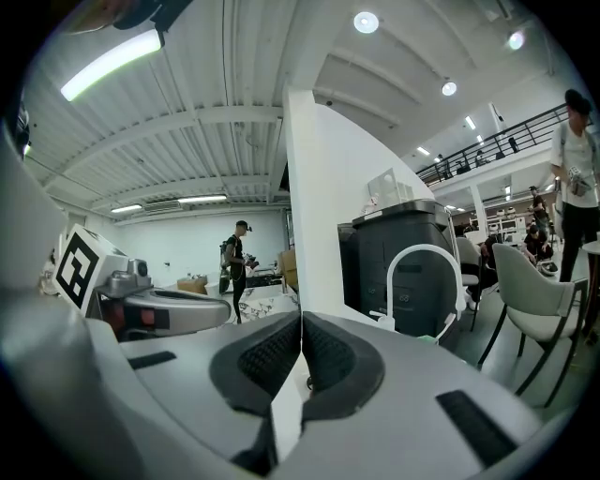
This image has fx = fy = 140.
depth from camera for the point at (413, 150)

Depth: 380.8 cm.

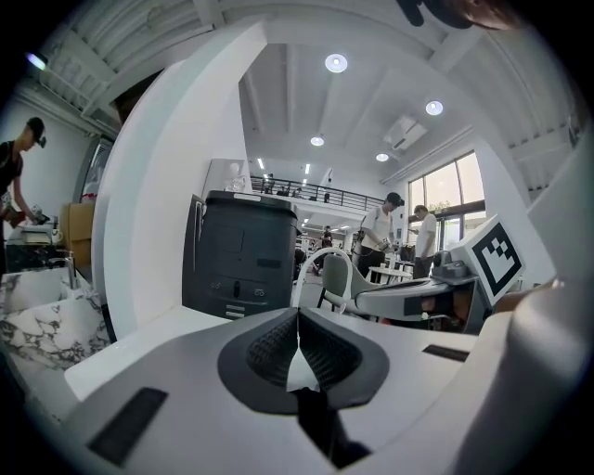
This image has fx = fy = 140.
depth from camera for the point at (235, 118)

Depth: 196.9 cm.

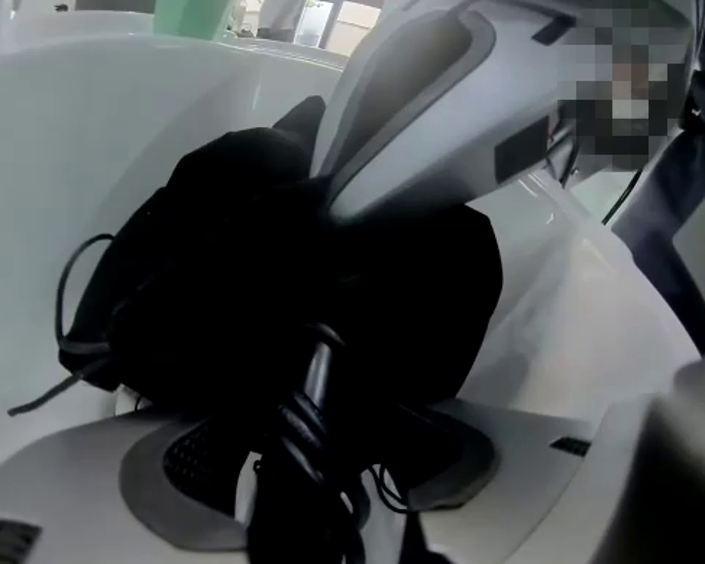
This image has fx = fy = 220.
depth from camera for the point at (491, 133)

Depth: 4.1 cm.

